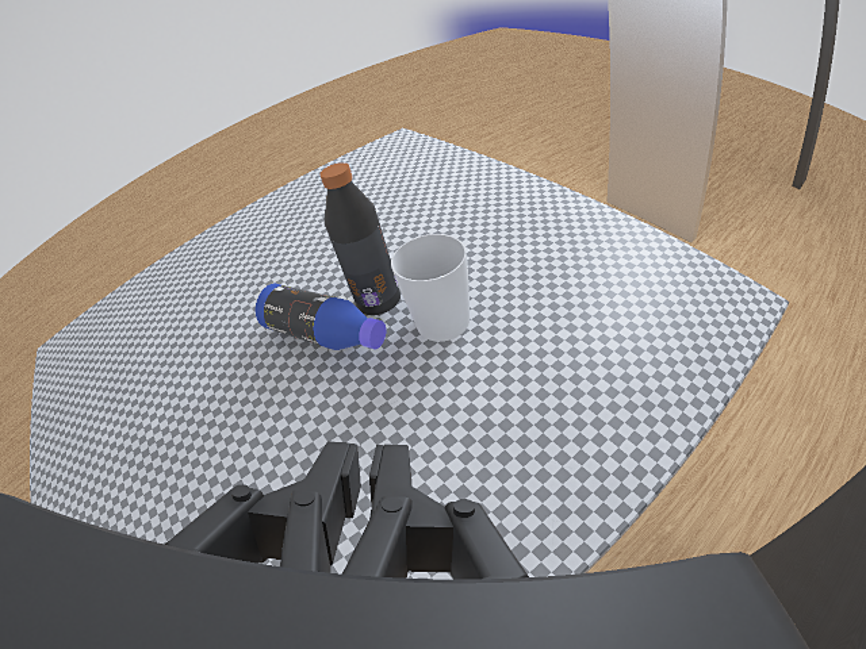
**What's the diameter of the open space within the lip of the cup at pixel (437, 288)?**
~70 mm.

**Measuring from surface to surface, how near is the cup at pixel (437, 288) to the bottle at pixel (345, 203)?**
~28 mm.

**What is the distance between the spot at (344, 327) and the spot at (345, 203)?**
~124 mm.

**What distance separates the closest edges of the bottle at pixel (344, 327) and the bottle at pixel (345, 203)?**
~15 mm.

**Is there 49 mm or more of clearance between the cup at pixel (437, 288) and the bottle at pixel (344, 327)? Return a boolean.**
False

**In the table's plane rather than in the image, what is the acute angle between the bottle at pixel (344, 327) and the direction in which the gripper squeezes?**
~25°.

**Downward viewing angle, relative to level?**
~45°.

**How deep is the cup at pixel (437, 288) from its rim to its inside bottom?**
~86 mm.

